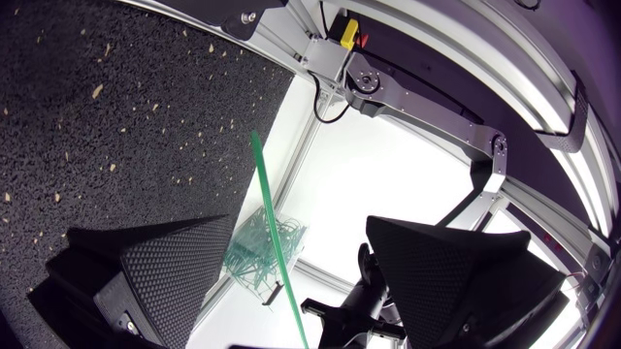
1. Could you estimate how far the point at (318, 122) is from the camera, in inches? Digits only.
28.9
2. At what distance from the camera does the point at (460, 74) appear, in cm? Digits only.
212.6
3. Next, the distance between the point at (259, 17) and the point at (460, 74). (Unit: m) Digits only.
3.050
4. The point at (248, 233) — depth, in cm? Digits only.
55.5
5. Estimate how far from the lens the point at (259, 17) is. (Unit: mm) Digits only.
152
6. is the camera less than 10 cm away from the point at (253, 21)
No.
